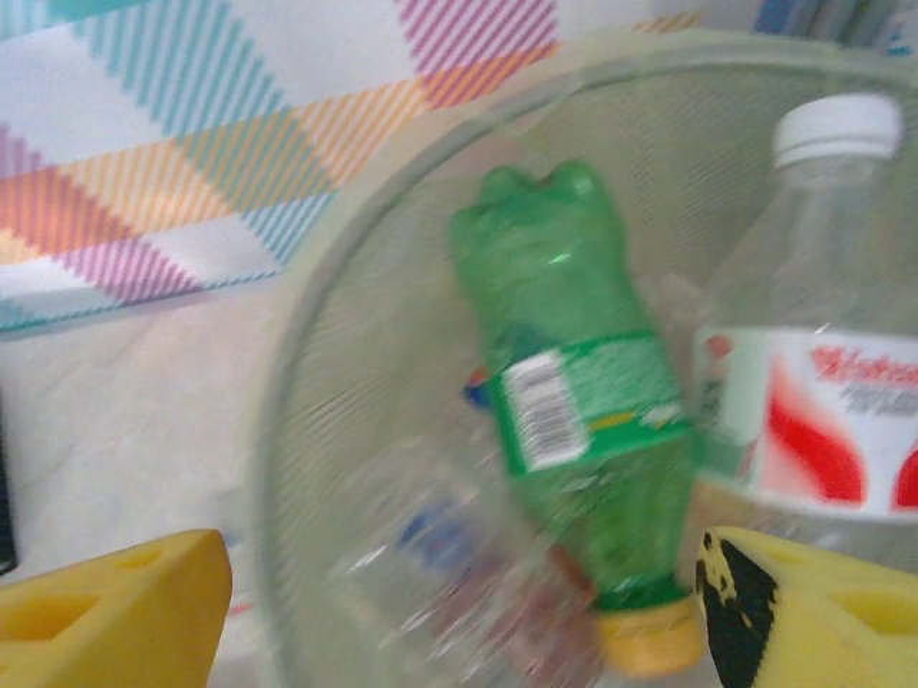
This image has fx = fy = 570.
What's the planar correction from the current tool axis to the yellow cap at (650, 641) in cm?
Answer:
5.5 centimeters to the right; 7.4 centimeters down
How far to the side of the end effector does the tall round pale-green translucent bin at (309, 430) lie in cm?
Answer:
4.6 centimeters to the left
Tell me how much farther the gripper must advance to line up with the yellow cap at (650, 641). Use cm.
Answer:
3.8 centimeters
how far forward along the approach axis is the tall round pale-green translucent bin at (309, 430) relative to the finger tips
Use cm.
Answer:
7.6 centimeters
